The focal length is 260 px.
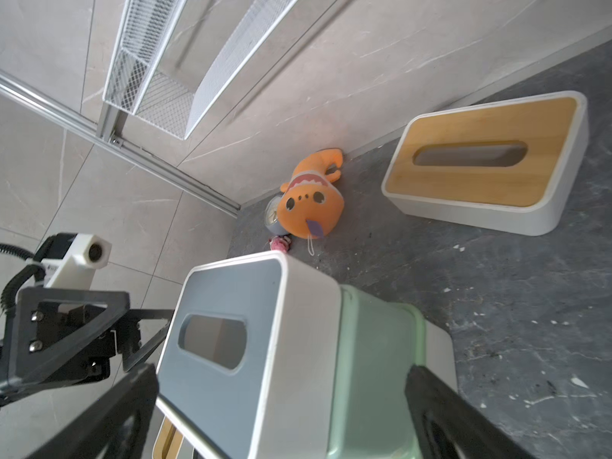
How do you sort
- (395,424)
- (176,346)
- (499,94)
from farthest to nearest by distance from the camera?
(499,94), (176,346), (395,424)

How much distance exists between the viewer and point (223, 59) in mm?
377

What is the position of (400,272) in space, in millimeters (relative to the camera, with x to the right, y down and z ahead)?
(135, 58, 387)

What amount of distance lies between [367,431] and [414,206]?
261 mm

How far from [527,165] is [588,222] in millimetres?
76

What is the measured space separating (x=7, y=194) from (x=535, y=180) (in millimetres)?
906

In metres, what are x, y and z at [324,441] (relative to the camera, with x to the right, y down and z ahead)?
(0.012, 0.134, 0.177)

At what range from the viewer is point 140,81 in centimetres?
40.1

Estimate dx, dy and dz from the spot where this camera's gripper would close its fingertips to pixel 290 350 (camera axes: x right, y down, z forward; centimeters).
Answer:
(-0.4, 2.4, 7.4)

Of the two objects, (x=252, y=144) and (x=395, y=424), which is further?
(x=252, y=144)

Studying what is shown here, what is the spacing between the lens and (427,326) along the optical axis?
0.878 ft

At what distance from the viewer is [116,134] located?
64.5cm

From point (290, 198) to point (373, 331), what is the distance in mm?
295

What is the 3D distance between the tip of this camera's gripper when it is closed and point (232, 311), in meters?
0.12

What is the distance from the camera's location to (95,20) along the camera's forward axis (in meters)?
0.40

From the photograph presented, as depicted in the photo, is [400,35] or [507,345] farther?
[400,35]

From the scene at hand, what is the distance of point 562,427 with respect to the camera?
238 millimetres

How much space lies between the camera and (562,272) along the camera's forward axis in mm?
274

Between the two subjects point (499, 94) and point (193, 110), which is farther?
point (193, 110)

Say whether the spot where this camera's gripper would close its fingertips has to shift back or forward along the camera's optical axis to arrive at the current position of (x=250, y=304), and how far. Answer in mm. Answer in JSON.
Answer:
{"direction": "forward", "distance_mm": 91}

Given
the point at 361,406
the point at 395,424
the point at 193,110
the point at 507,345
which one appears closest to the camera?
the point at 361,406

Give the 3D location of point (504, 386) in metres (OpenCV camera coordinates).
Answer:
(0.194, 0.144, 0.270)

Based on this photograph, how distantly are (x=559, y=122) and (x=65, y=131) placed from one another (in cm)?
92.1

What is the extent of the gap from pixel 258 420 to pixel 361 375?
3.50 inches

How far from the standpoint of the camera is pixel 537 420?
24.9 centimetres

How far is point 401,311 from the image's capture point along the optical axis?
0.26 m

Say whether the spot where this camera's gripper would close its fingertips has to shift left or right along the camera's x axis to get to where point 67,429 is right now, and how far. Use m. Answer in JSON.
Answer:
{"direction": "left", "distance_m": 0.052}
